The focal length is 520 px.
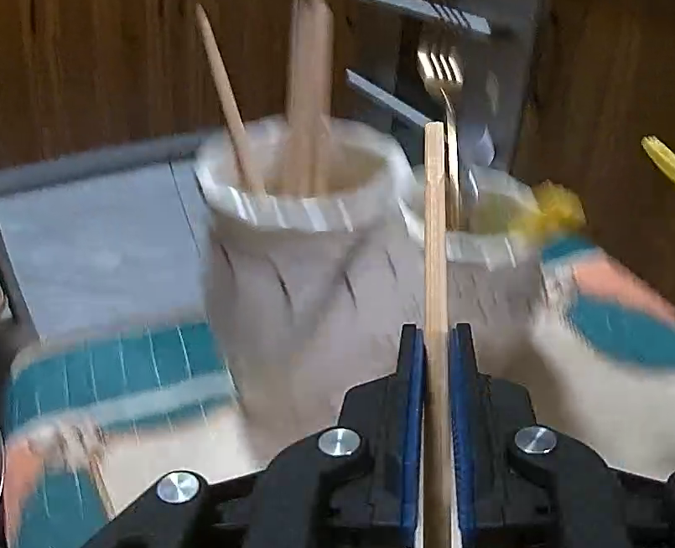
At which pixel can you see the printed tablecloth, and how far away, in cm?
(655, 388), 26.6 cm

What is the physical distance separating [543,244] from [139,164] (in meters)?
1.579

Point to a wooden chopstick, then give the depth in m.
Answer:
(436, 255), 0.146 m

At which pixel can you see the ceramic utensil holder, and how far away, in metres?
(303,255), 0.178 metres

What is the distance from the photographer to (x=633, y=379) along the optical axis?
27.4cm

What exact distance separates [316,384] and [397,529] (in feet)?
0.449

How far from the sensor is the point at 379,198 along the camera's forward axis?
0.179 meters

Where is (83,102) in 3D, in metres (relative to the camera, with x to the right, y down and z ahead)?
(-0.800, -0.490, 1.383)

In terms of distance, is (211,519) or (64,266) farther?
(64,266)

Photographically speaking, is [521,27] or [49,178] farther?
[49,178]

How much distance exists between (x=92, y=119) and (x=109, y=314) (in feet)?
2.340

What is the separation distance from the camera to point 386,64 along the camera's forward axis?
105.8 cm

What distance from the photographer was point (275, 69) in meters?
1.585

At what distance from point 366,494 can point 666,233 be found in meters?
0.613

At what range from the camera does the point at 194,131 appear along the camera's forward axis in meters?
1.599

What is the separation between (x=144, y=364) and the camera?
278 mm

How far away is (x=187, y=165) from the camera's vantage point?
5.354 feet

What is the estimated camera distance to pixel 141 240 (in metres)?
1.293

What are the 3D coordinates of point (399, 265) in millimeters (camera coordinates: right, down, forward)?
(24, -3, 201)

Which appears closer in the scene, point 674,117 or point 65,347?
point 65,347
